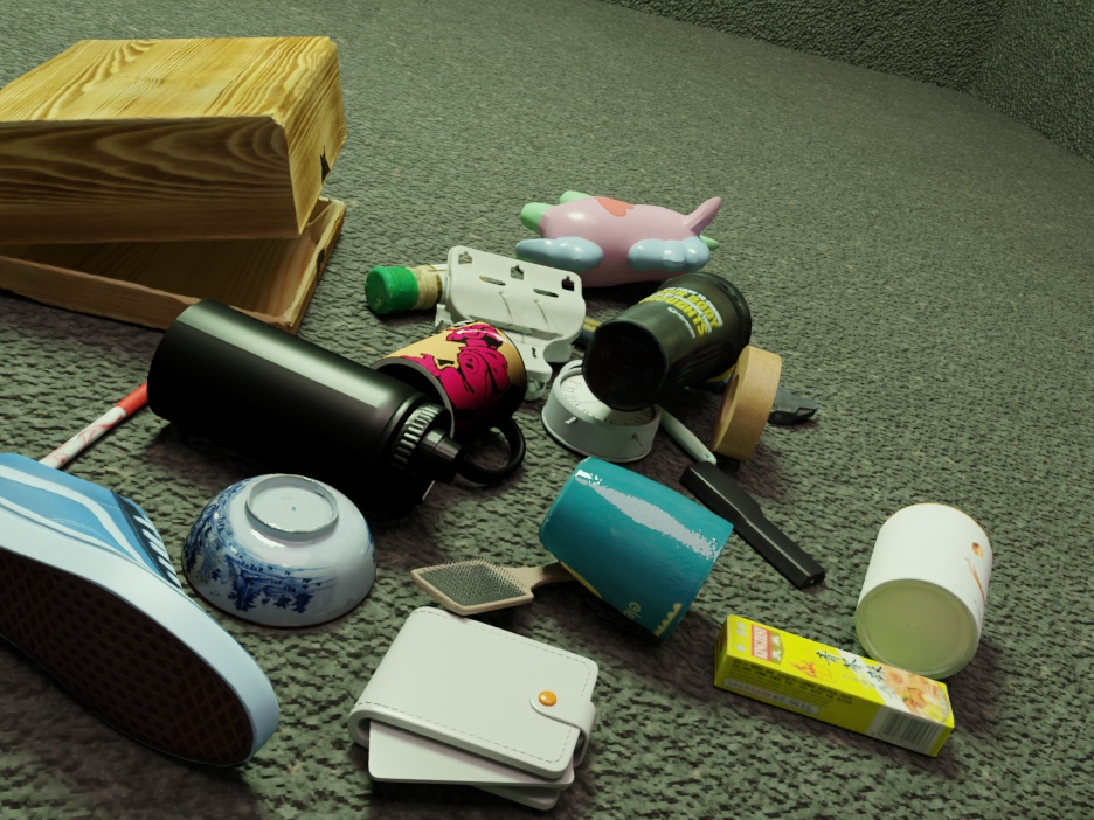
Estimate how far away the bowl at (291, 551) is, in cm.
63.0
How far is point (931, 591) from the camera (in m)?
0.70
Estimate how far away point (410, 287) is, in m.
0.94
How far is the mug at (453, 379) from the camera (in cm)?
78.0
